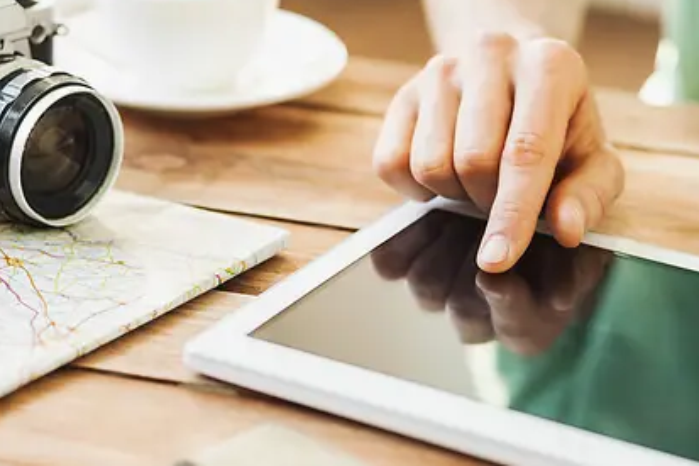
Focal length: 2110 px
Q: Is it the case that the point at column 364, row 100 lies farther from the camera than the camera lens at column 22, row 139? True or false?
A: True
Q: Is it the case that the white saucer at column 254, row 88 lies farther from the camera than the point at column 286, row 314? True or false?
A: True
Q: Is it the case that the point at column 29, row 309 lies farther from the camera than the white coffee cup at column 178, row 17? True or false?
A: False
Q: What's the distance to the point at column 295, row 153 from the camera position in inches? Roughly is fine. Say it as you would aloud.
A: Thirty-eight inches
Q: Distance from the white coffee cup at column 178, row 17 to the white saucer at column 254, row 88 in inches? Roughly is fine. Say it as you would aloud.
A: Two inches
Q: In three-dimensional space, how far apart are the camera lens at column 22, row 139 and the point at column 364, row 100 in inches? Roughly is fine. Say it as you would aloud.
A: Ten inches
